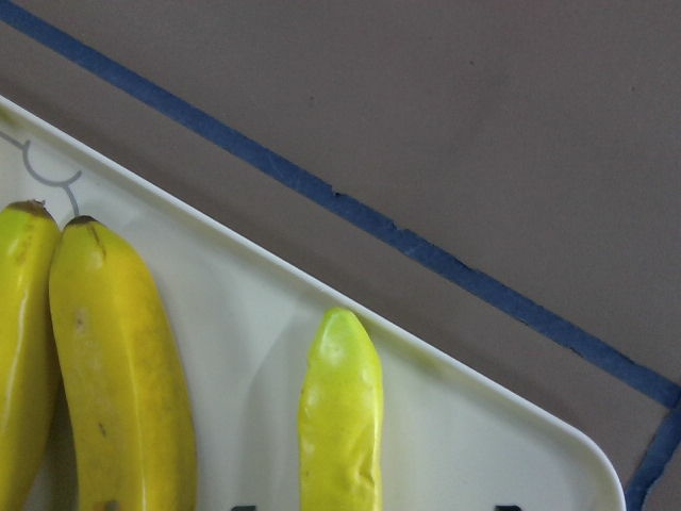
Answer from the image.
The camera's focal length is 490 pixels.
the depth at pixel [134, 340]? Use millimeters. Approx. 182 millimeters
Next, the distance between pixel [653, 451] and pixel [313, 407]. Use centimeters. Approx. 13.7 centimeters
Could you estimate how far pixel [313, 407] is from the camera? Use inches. Approx. 7.0 inches
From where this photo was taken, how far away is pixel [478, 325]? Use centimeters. Approx. 20.4 centimeters
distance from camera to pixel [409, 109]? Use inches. Approx. 8.5 inches
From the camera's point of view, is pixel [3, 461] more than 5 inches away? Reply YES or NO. YES
